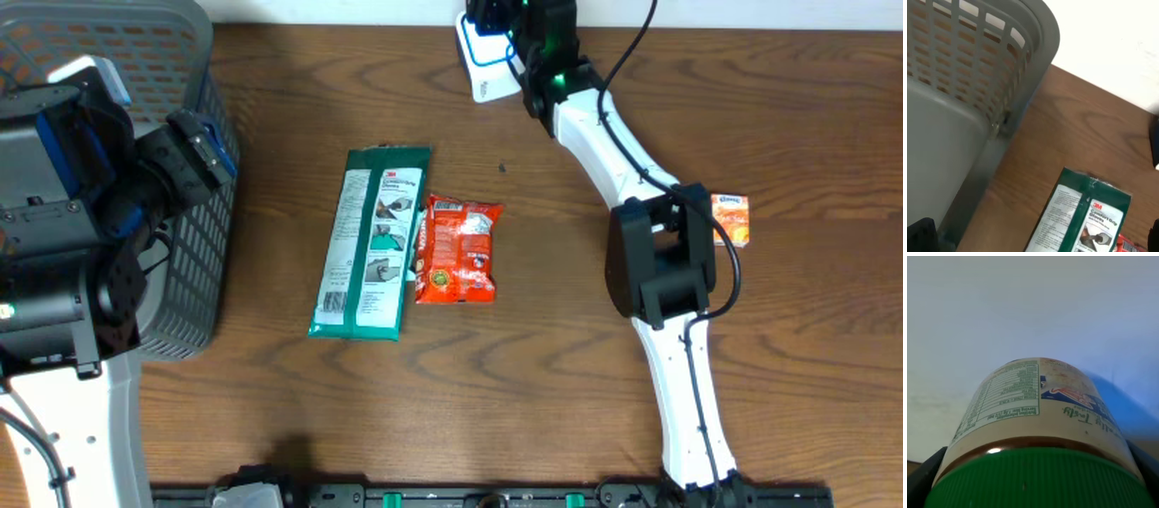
- lateral correction for the grey basket at (1023, 47): left
- approach-axis distance from the jaw tips to the grey basket at (1023, 47) (cm): 23.1
